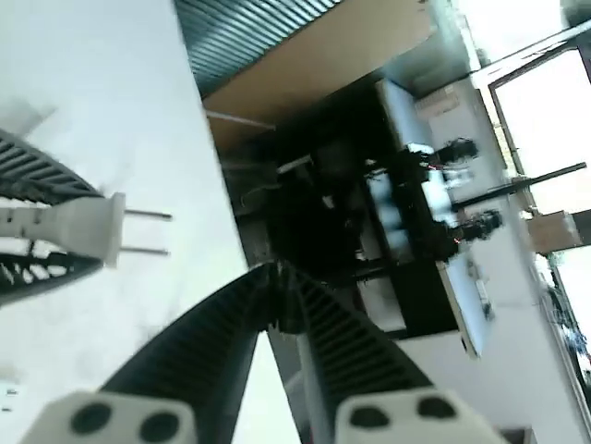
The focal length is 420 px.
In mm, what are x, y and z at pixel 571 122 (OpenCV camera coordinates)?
(1214, -405, 1821)

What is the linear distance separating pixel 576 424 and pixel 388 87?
1557mm

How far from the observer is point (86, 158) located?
0.46m

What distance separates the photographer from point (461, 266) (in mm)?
1544

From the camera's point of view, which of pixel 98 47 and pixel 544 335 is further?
pixel 544 335

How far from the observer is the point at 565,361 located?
5.593 feet

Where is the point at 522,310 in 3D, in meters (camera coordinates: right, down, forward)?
(0.964, 0.392, 1.755)

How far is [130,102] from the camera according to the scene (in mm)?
542

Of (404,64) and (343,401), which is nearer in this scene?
(343,401)

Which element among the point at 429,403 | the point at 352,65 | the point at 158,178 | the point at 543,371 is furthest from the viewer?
the point at 543,371

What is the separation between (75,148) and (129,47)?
0.21m

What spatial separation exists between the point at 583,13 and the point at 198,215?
1.83 m

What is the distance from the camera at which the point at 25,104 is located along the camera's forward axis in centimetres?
42.7

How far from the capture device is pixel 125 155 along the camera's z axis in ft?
1.63

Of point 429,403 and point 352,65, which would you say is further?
point 352,65

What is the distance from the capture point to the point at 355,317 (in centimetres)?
10.5

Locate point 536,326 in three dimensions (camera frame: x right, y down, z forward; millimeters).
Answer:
(1012, 453, 1738)

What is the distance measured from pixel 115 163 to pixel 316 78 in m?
0.99

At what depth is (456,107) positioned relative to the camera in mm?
1889

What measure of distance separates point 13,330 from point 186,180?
0.28m

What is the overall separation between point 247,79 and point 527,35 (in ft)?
3.89

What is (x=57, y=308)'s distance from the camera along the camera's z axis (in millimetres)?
365

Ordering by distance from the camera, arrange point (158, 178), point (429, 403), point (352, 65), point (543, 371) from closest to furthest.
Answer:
point (429, 403) < point (158, 178) < point (352, 65) < point (543, 371)
